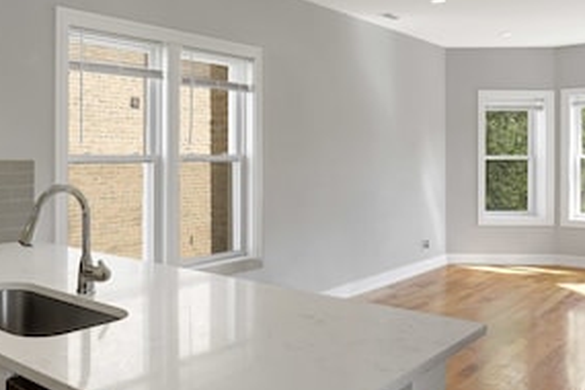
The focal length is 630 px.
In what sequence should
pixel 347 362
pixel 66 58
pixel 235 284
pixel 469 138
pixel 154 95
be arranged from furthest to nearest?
pixel 469 138 > pixel 154 95 > pixel 66 58 > pixel 235 284 > pixel 347 362

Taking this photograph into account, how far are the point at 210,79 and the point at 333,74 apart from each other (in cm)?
164

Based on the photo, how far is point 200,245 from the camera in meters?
4.53

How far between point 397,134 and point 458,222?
1.97 meters

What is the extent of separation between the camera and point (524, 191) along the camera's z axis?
8750mm

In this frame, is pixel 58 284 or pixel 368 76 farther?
pixel 368 76

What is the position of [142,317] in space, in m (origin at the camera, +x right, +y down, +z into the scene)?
(-0.44, 0.36, 1.79)

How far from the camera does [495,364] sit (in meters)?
4.62

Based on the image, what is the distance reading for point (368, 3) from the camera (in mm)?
5682

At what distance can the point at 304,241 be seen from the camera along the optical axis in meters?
5.52

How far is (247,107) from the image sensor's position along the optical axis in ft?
15.9

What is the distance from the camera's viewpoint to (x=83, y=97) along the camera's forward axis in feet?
11.6

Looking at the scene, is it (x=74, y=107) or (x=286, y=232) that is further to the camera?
(x=286, y=232)

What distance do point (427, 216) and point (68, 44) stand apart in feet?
17.9

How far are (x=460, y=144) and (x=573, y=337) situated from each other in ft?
11.4

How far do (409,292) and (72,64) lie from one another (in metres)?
4.35

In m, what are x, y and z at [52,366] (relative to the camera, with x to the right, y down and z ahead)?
(-0.54, 0.39, 1.36)

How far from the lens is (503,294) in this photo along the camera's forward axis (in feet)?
22.4

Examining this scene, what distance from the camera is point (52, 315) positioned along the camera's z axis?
209cm

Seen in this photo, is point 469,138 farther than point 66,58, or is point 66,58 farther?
point 469,138

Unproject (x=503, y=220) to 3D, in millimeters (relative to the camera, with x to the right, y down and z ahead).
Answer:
(2516, 300, 8650)

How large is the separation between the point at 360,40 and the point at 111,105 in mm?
3248

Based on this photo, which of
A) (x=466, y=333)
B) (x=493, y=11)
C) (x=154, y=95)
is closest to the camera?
(x=466, y=333)
